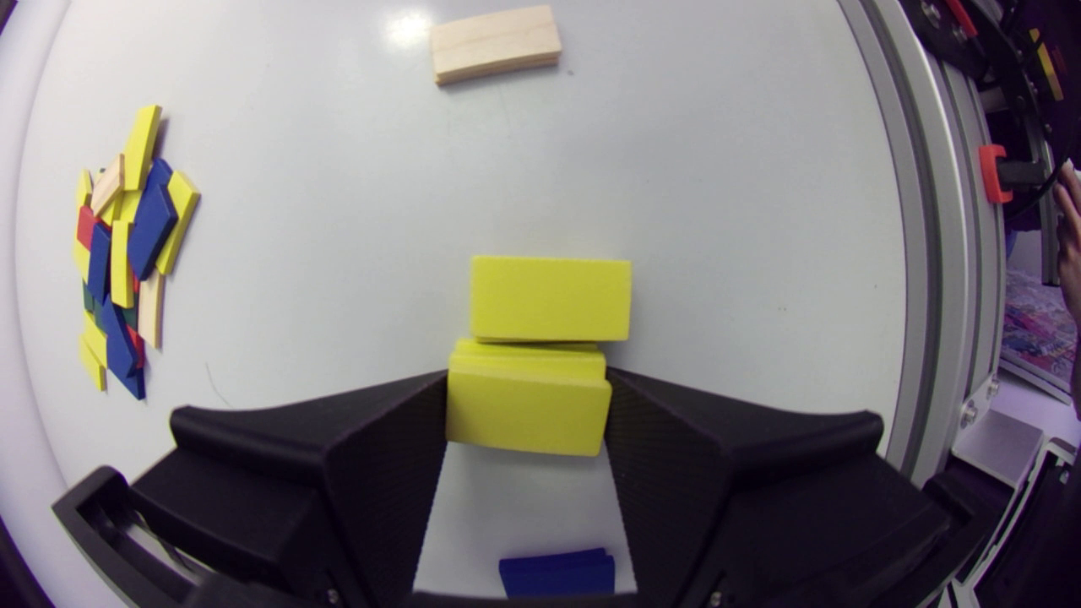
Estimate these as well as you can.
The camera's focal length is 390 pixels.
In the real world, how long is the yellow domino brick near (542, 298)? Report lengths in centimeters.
about 4.4 cm

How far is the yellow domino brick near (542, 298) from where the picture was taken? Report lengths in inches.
about 4.1 in

